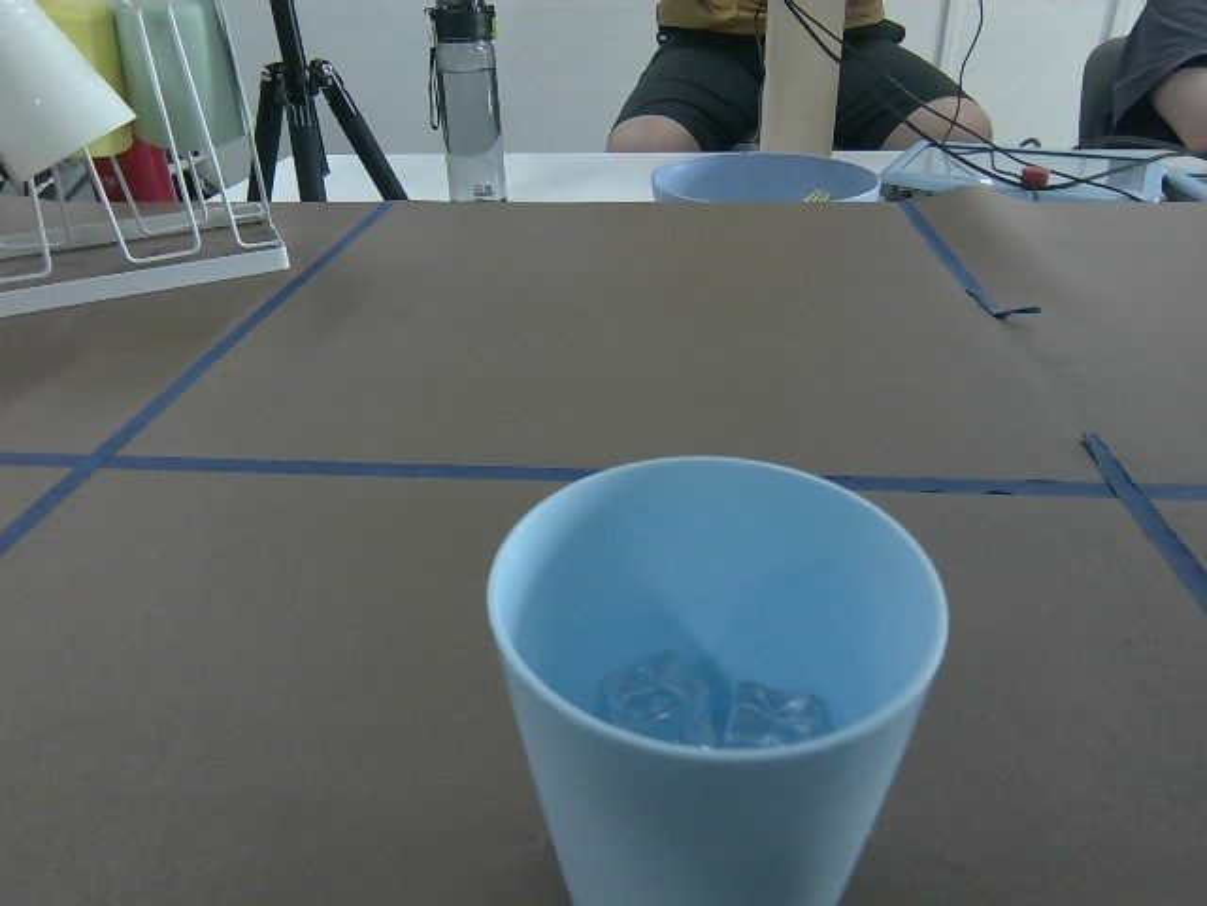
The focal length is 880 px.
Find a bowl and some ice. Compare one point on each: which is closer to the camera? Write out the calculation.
Bowl: at (730, 174), depth ≈ 83.7 cm
Ice: at (768, 718), depth ≈ 18.5 cm
Compare the depths: 18.5 < 83.7
Closer to the camera: ice
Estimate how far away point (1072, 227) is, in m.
0.602
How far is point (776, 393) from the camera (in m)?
0.400
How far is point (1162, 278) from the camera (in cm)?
51.5
